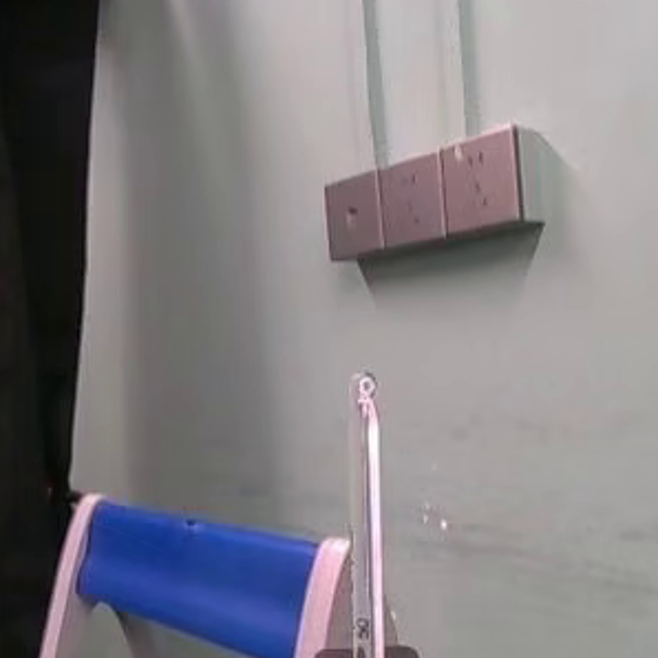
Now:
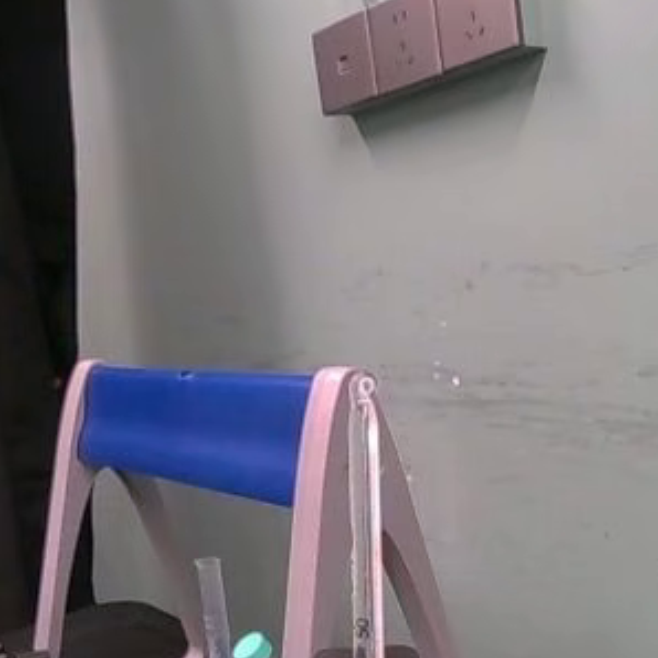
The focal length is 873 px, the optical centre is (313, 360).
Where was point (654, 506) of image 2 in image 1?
out of view
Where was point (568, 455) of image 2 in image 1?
[551, 609]
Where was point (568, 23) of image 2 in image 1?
[565, 202]
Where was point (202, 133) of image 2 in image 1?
[211, 261]
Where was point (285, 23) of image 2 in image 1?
[299, 170]
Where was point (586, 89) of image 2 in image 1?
[580, 263]
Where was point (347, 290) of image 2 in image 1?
[343, 425]
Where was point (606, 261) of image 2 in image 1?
[593, 425]
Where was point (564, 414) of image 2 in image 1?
[548, 567]
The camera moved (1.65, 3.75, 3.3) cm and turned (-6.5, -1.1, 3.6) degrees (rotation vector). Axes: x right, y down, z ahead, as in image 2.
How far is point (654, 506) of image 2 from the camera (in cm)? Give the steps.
Same point in image 1: out of view, so can't triangulate
Depth ≈ 72.9 cm
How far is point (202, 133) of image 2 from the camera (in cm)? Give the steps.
Same point in image 1: (211, 261)
Lens distortion: small
Corrected for the turn = (211, 261) rotated by (6.5, 1.1, -3.6) degrees = (217, 166)
Parallax in y = 166 − 133 = 33 px
Pixels from centre = 166 − 360 = -194 px
Depth = (focal length × move down − pixels from centre × move ahead) / parallax = (873 × 3.75 − (-194) × 3.3) / 33 = (3273.75 − (-640.2)) / 33 = 3913.95 / 33 = 118.6 cm
